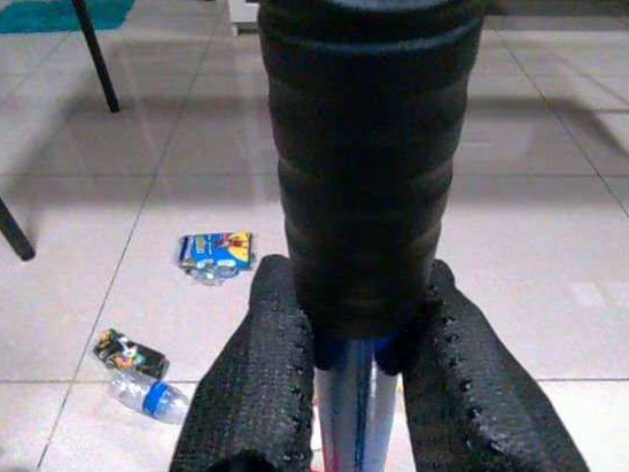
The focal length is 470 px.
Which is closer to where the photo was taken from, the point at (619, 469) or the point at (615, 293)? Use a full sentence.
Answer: Of the point at (619, 469) and the point at (615, 293), the one in front from the camera's view is the point at (619, 469).
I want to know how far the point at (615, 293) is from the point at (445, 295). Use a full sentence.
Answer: The point at (445, 295) lies at a distance from the point at (615, 293) of about 97.0 cm.
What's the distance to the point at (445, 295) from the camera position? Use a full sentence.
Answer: The distance from the camera to the point at (445, 295) is 8.1 cm.
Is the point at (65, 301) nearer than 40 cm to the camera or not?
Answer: no
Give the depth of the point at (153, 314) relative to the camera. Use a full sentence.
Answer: The point at (153, 314) appears at a camera distance of 86.0 cm.
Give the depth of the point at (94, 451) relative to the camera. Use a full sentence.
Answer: The range from the camera to the point at (94, 451) is 69.1 cm.
